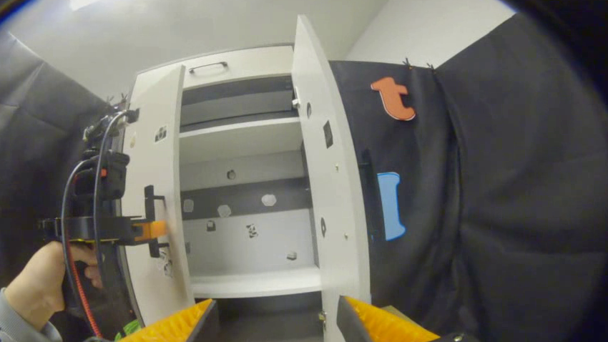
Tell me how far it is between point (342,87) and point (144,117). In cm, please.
84.4 cm

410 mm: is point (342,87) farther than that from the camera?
yep

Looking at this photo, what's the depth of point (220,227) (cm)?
74.9 cm

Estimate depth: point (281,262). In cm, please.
75.2 cm

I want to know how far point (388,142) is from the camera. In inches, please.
37.1 in

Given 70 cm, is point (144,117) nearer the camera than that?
yep

